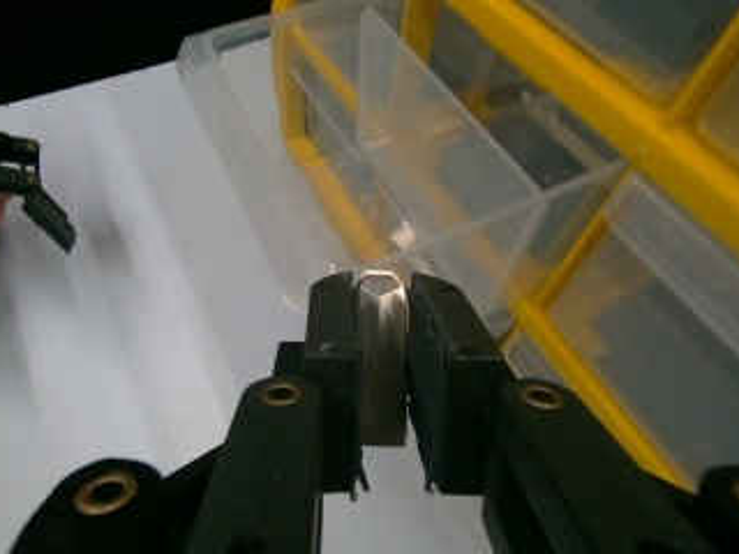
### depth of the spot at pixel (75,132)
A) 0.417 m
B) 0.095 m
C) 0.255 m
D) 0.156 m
A)

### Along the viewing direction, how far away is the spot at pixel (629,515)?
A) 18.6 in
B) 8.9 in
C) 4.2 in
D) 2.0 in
D)

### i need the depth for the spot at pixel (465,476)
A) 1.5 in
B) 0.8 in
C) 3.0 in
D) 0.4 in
C)

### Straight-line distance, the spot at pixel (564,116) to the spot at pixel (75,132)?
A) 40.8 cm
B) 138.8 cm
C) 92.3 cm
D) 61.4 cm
A)

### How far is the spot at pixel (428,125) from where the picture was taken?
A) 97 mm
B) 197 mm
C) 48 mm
B)

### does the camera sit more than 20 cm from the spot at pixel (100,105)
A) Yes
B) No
A)

